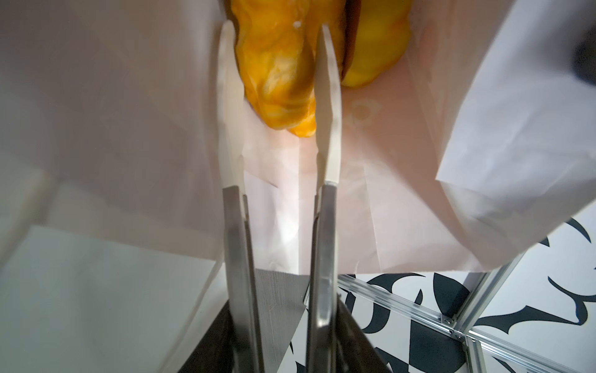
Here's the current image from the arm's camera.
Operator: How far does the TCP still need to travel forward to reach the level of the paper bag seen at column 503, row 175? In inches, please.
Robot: about 1 inch
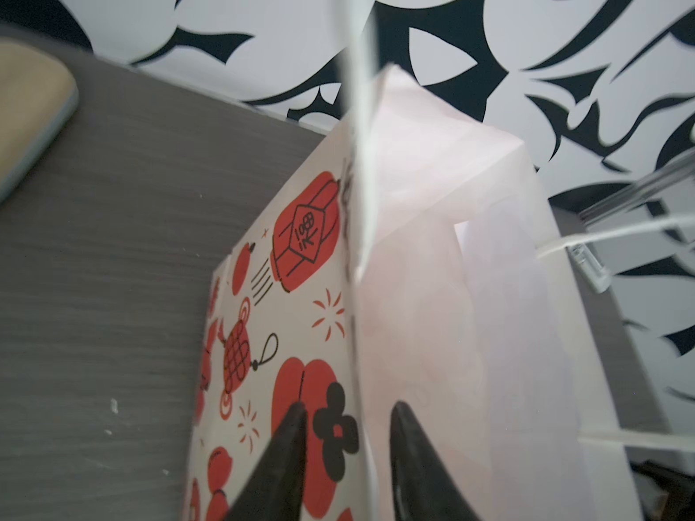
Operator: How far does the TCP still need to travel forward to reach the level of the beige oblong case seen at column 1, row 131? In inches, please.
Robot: about 9 inches
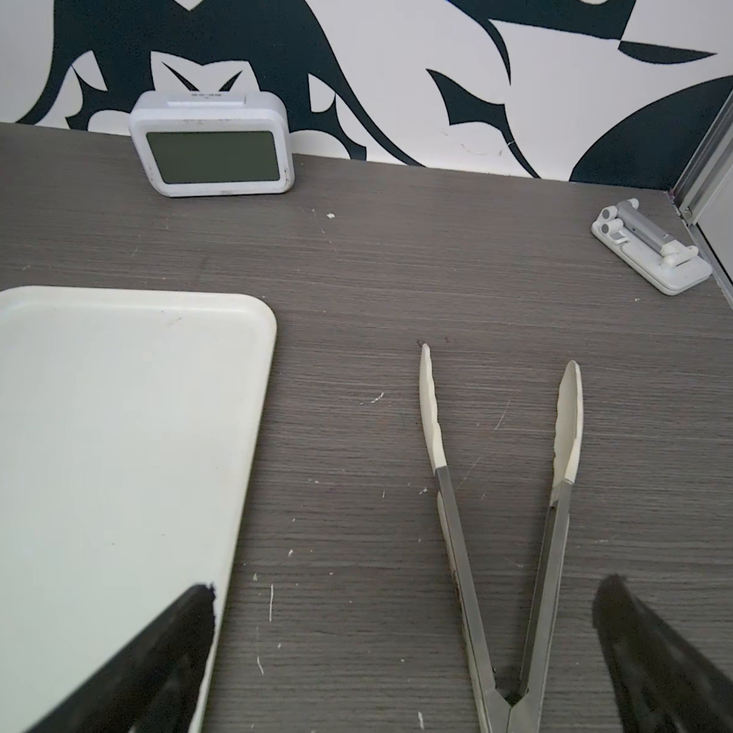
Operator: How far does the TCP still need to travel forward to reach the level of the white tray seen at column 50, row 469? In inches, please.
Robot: about 5 inches
